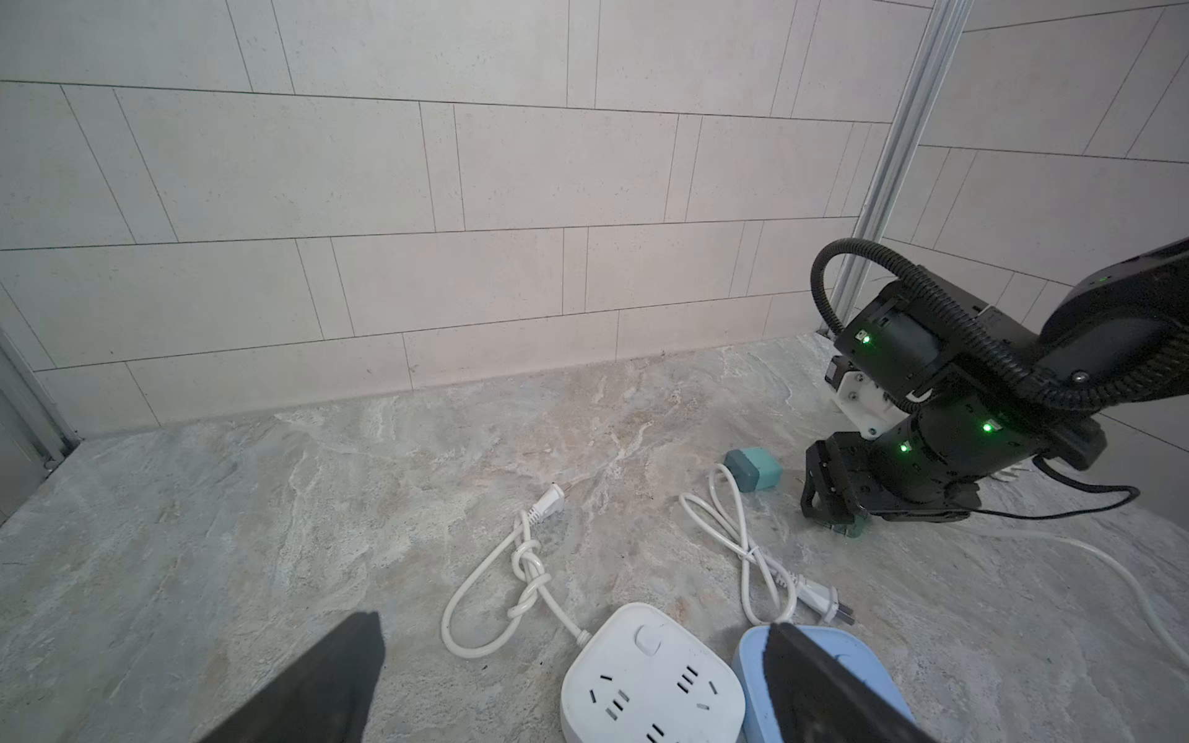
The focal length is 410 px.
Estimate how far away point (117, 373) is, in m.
0.494
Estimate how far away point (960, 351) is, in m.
0.263
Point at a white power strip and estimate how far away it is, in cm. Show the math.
Location: (650, 685)
Opposite edges: (567, 673), (734, 673)
Span in pixels = 734 − 567 = 167 px
True span ≈ 10.9 cm
Depth = focal length × true span ÷ span in pixels = 410 × 10.9 ÷ 167 = 26.8 cm
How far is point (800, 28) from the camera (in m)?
0.562
